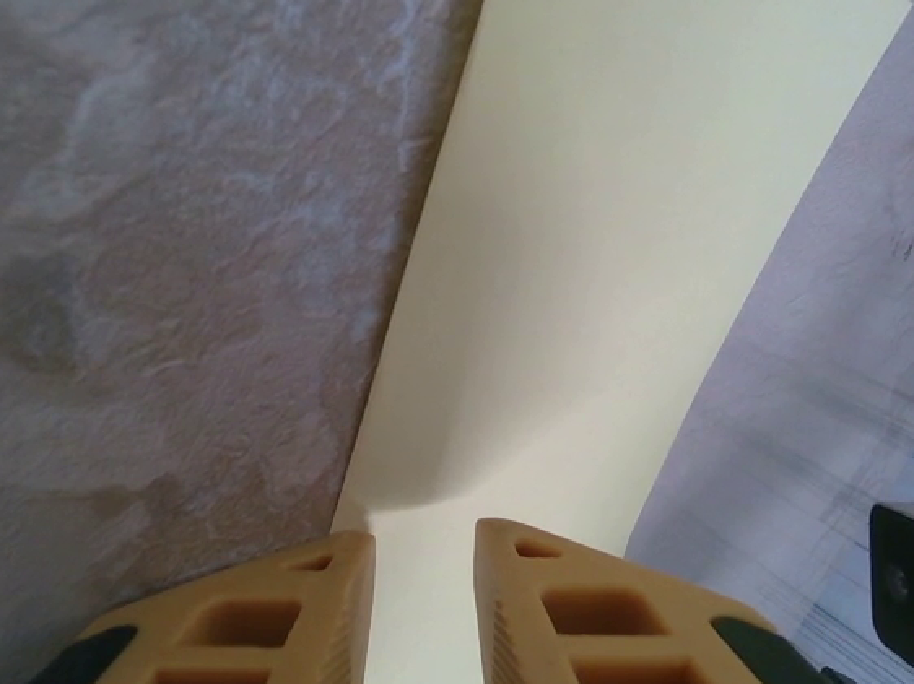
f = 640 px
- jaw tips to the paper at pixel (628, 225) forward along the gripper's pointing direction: 0.026 m
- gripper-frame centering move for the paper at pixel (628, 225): 0.033 m right; 0.042 m up
